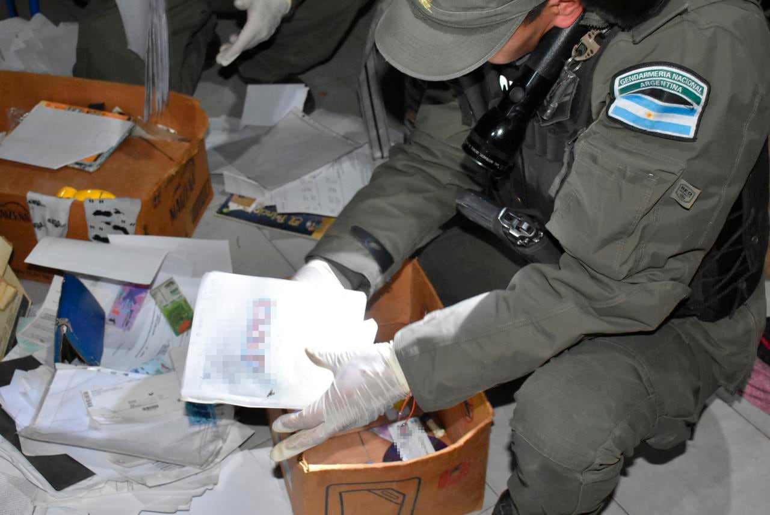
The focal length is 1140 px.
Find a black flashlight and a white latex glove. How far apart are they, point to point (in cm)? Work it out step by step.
Black flashlight: pixel (521, 101), depth ≈ 138.1 cm
White latex glove: pixel (344, 396), depth ≈ 139.0 cm
Gap across the image ≈ 41.7 cm
Depth gap = 139.0 - 138.1 = 0.9 cm
Total distance = sqrt(gap across the image^2 + depth gap^2) = sqrt(41.7^2 + 0.9^2) = 41.7 cm
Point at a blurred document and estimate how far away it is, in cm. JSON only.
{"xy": [268, 339], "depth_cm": 141.9}
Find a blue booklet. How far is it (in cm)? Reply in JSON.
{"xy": [79, 324], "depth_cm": 169.0}
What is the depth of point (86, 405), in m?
1.600
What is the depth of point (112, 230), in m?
1.805
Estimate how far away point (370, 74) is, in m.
2.173
